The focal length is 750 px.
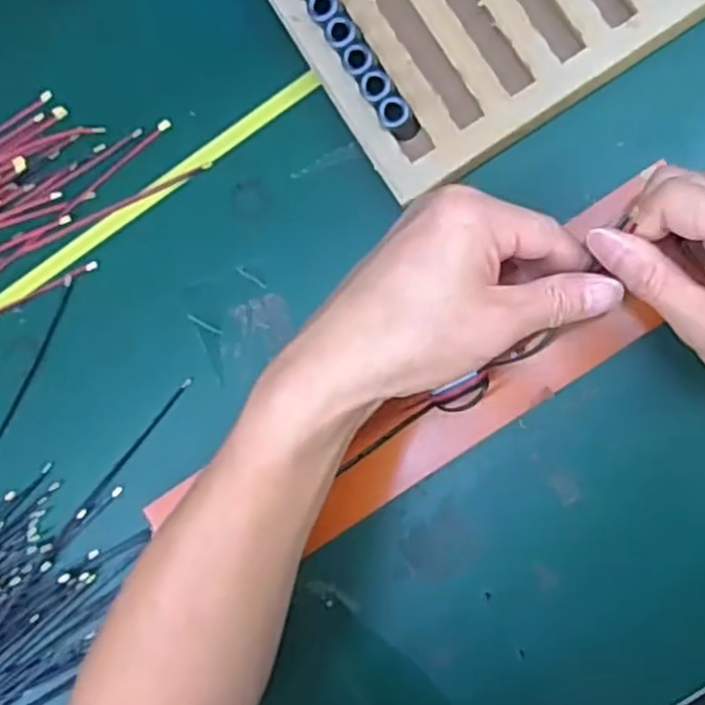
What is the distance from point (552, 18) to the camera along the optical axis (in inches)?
14.75

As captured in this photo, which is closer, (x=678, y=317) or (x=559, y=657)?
(x=678, y=317)

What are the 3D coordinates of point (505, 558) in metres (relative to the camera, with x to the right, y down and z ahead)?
(0.086, 0.111, 0.407)

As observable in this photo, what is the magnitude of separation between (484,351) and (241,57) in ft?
0.82

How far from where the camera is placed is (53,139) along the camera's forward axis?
18.85 inches

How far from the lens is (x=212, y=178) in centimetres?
45.0

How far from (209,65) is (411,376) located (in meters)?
0.26

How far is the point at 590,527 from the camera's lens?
39.3 cm

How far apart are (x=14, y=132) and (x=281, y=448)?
29.8 centimetres

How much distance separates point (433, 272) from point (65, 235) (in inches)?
10.47

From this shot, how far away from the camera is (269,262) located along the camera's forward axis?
44.2cm

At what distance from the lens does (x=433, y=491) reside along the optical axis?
0.42 m

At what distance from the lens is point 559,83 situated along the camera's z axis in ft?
1.21

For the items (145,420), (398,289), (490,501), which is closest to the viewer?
(398,289)

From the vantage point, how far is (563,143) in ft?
1.25

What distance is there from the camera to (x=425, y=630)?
16.53 inches

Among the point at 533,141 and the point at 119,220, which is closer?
the point at 533,141

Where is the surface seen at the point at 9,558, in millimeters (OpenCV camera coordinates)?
(-189, 115, 484)

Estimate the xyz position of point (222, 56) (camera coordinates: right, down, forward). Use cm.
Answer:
(-7.3, -17.6, 44.9)

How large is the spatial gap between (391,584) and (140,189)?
0.888ft

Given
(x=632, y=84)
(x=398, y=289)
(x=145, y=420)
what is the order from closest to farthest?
(x=398, y=289) < (x=632, y=84) < (x=145, y=420)

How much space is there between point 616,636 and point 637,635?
0.036 ft
